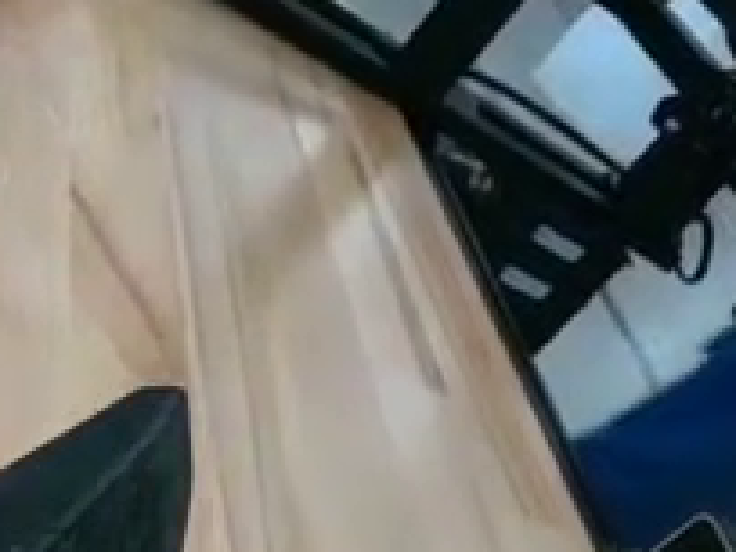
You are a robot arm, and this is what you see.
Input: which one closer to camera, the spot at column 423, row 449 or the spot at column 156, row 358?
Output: spot at column 156, row 358
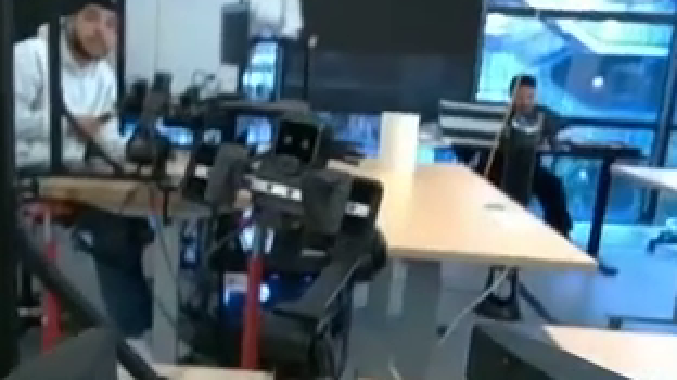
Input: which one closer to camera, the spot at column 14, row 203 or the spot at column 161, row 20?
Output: spot at column 14, row 203
